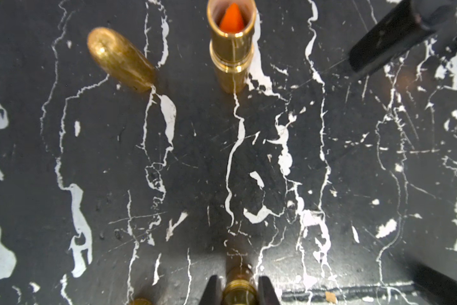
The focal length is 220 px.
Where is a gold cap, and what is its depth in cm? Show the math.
Position in the image: (116, 55)
Opposite edges: (109, 73), (133, 45)
Size in pixels = sqrt((133 - 109)**2 + (73 - 45)**2) = 37 px
Physical size ~ 1.7 cm
Depth = focal length * physical size / size in pixels = 220 * 1.7 / 37 = 10.1 cm
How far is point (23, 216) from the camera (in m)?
0.126
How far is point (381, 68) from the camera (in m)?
0.130
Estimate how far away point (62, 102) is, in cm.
12.5
